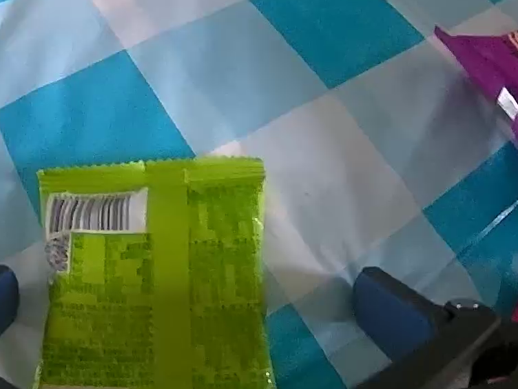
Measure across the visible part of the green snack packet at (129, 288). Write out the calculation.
True span: about 6.0 cm
Opposite edges: (50, 291), (264, 283)
Apparent span = sqrt((264 - 50)^2 + (291 - 283)^2) = 214 px
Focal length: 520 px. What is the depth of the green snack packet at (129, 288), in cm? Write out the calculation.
Distance = focal length * true span / apparent span = 520 * 6.0 / 214 = 14.6 cm
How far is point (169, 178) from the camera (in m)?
0.16
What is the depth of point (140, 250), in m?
0.14
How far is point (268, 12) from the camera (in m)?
0.21
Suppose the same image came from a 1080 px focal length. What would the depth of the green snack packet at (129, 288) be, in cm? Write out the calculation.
Distance = focal length * true span / apparent span = 1080 * 6.0 / 214 = 30.3 cm
